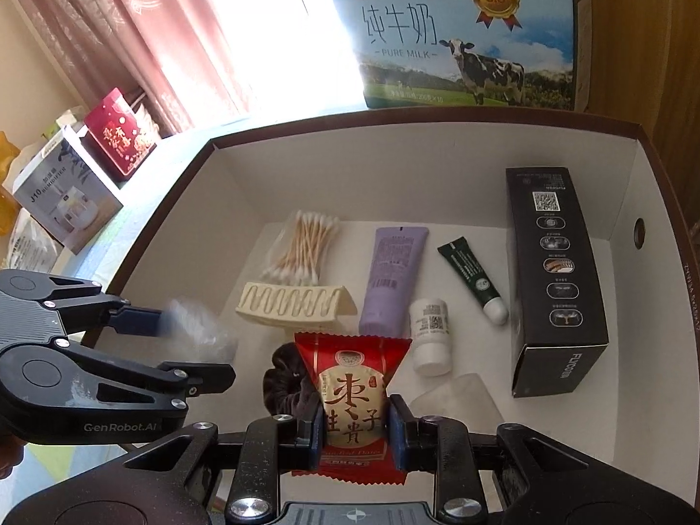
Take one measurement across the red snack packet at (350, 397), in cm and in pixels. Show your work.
Real size ≈ 5.9 cm
Endpoints: (348, 481), (352, 336)
Size in the image = √((352 - 348)² + (481 - 336)²) = 145 px
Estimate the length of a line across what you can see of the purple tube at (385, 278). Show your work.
Real size ≈ 3.4 cm
Endpoints: (369, 276), (414, 284)
Size in the image = √((414 - 369)² + (284 - 276)²) = 46 px
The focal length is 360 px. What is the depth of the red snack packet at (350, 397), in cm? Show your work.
Distance from the camera = focal length · real size / size in the image = 360 · 5.9 / 145 = 14.6 cm
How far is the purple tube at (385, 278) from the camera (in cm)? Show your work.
Distance from the camera = focal length · real size / size in the image = 360 · 3.4 / 46 = 26.6 cm
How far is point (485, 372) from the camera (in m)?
0.236
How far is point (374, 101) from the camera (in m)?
0.432
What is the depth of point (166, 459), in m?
0.076
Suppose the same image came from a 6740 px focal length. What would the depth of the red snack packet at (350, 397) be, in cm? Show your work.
Distance from the camera = focal length · real size / size in the image = 6740 · 5.9 / 145 = 274.2 cm
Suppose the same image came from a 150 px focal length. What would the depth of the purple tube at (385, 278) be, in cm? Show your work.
Distance from the camera = focal length · real size / size in the image = 150 · 3.4 / 46 = 11.1 cm
